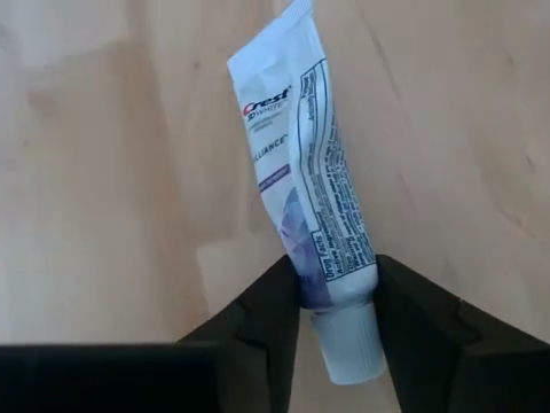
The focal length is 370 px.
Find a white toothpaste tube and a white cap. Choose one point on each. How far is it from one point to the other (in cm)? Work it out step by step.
White toothpaste tube: at (300, 149), depth ≈ 9.0 cm
White cap: at (350, 345), depth ≈ 8.8 cm
Difference across the image ≈ 4.8 cm
Depth difference = 9.0 - 8.8 = 0.2 cm
Straight-line distance = √(difference across the image² + depth difference²) = √(4.8² + 0.2²) = 4.8 cm
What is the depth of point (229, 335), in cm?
6.2
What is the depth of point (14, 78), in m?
0.13
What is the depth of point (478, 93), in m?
0.11
